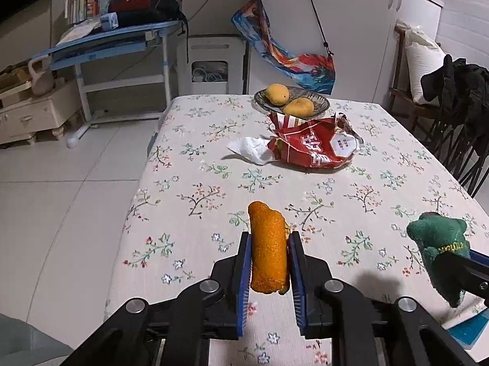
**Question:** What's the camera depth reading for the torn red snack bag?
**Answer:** 32.4 cm.

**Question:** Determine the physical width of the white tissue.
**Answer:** 3.3 cm.

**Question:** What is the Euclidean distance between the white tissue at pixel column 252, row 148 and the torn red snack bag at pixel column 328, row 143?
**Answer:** 10.4 cm.

